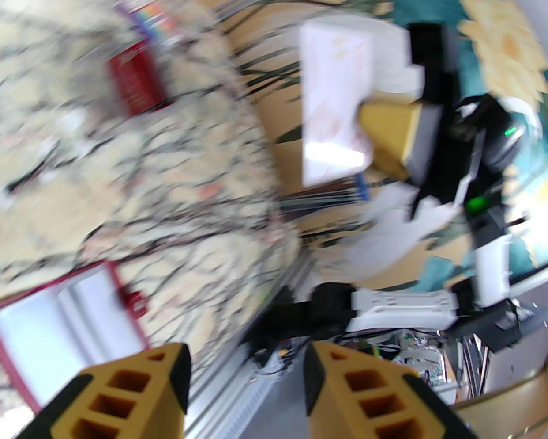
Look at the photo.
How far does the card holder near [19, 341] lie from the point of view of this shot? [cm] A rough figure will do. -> 14
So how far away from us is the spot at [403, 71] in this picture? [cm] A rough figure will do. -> 61
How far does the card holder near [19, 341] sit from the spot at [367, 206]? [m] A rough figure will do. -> 0.74
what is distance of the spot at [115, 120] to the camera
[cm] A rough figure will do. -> 30
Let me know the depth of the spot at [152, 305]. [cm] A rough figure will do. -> 29
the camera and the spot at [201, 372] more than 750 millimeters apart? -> nope
